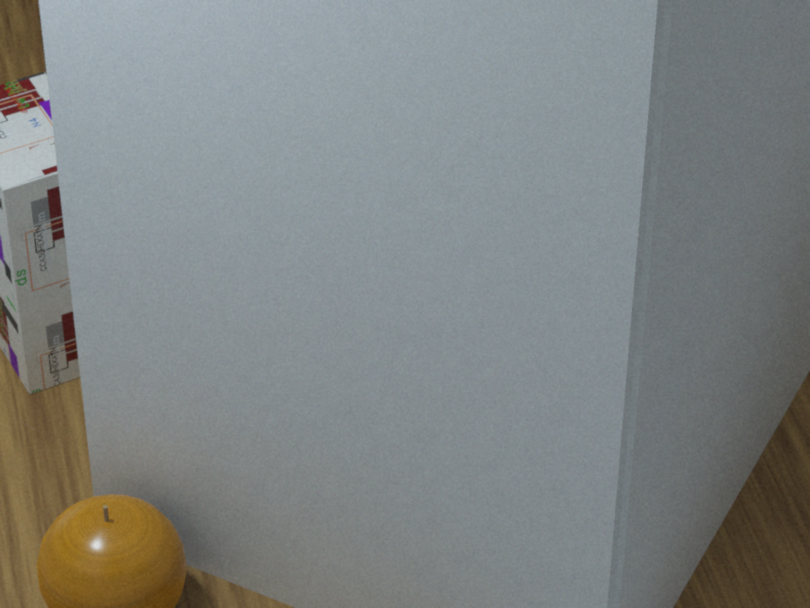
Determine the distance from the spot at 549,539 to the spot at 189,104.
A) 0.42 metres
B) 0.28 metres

B

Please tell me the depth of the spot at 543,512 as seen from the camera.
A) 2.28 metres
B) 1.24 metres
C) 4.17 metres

B

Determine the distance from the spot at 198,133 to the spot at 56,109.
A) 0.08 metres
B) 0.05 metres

A

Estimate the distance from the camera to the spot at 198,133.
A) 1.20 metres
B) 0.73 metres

A

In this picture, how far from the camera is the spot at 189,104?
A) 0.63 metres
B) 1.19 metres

B

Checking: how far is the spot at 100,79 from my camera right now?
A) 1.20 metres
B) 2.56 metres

A

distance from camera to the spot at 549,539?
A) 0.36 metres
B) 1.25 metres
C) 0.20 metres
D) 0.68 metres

B

